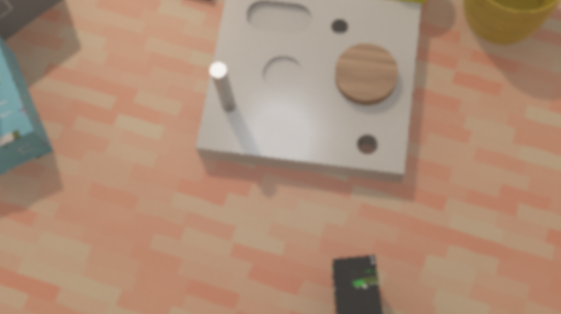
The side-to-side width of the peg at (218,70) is 12 millimetres.
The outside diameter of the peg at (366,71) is 51 millimetres.
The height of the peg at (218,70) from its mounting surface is 66 millimetres.
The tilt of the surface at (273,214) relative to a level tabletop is 0 deg.
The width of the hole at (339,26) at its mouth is 14 millimetres.
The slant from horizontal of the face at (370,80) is 0 deg.
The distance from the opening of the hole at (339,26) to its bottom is 21 millimetres.
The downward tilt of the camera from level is 71 deg.
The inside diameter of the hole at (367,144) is 17 millimetres.
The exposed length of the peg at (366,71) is 11 millimetres.
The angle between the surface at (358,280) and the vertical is 90 deg.
